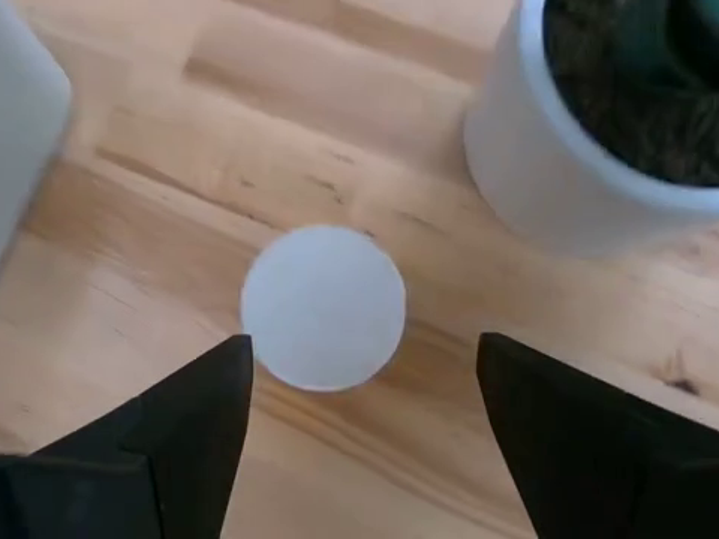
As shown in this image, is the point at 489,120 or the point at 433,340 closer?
the point at 489,120

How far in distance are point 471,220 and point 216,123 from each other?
0.118 meters

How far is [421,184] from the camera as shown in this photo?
0.673ft

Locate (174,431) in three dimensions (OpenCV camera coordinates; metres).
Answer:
(-0.024, 0.021, 0.062)

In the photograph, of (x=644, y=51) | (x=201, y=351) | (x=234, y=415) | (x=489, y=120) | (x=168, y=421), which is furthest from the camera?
(x=201, y=351)

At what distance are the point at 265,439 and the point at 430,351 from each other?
0.075m

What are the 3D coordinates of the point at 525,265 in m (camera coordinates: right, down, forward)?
(0.066, -0.001, 0.200)

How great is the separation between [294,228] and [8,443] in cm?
15.0

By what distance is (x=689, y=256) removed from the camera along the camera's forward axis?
20.0 cm

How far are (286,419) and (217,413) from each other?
0.120 meters

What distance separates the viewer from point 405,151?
0.680 ft

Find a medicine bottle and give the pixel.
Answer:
[324, 306]

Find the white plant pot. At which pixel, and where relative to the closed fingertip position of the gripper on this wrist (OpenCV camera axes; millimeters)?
[616, 150], offset (69, -52, 32)

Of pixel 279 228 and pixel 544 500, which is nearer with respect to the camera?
pixel 544 500

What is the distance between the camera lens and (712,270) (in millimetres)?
199

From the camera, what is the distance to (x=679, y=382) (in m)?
0.193

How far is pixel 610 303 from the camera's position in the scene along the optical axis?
19.8cm

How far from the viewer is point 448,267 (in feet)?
0.657

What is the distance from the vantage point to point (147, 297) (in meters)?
0.199
